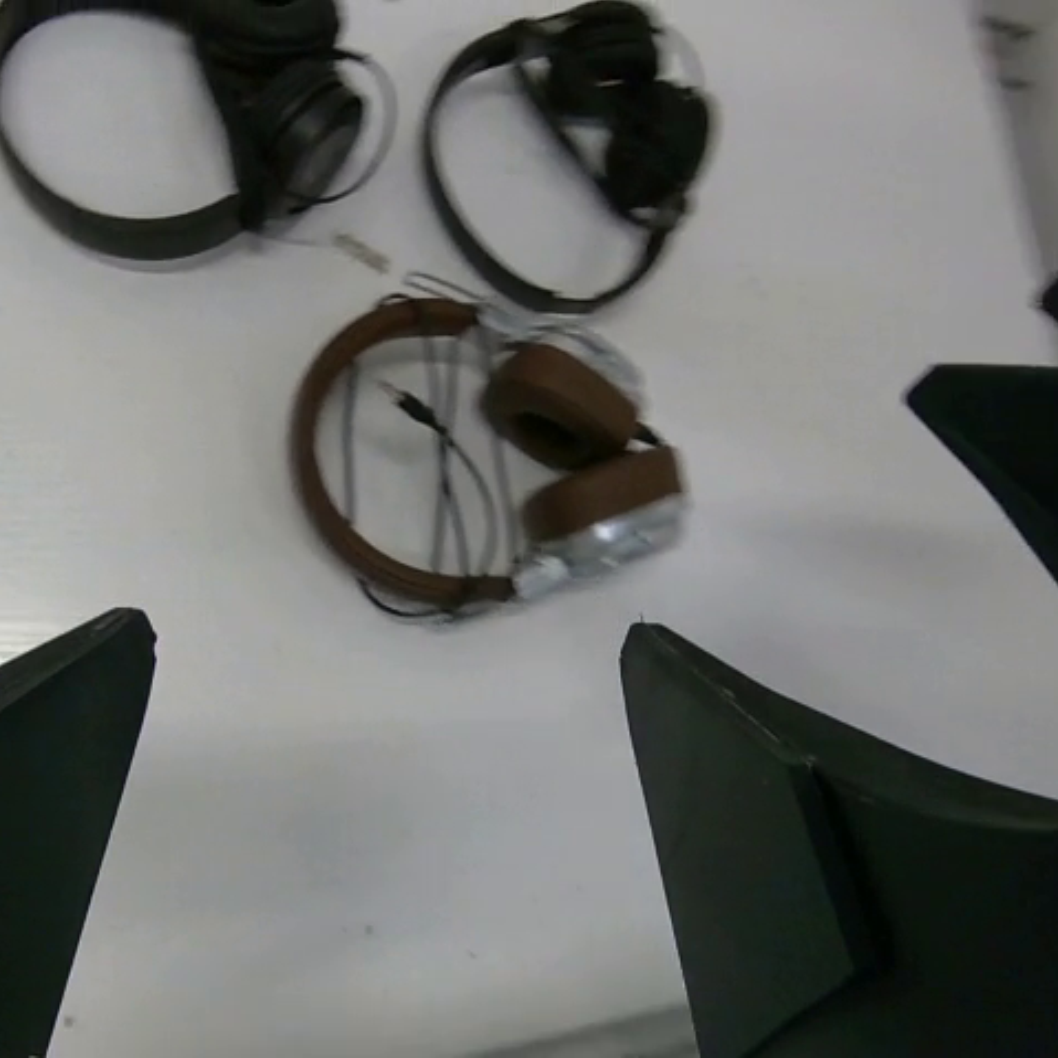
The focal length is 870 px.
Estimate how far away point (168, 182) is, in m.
0.412
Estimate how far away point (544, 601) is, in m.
0.440
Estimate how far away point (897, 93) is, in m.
0.648
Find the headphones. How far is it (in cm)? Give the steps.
Location: (562, 400)
Endpoints: (304, 505), (635, 388)
Span in pixels = √((635 − 304)² + (505 − 388)²) = 351 px
Actual span ≈ 16.2 cm
Distance from the camera = focal length × actual span / span in pixels = 870 × 16.2 / 351 = 40.2 cm
